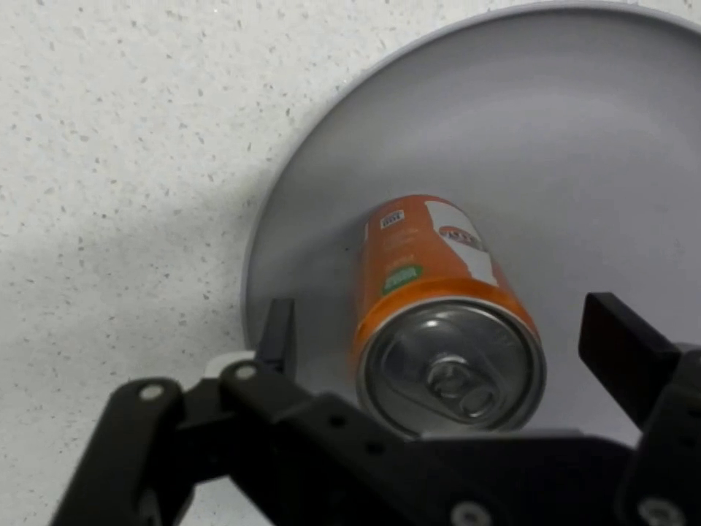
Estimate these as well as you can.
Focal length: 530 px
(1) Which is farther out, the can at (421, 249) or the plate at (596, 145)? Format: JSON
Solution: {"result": "plate"}
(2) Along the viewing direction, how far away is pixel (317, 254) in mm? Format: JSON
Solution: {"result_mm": 248}
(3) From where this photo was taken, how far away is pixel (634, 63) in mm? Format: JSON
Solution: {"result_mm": 216}
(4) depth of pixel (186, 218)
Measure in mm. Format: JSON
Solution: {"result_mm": 245}
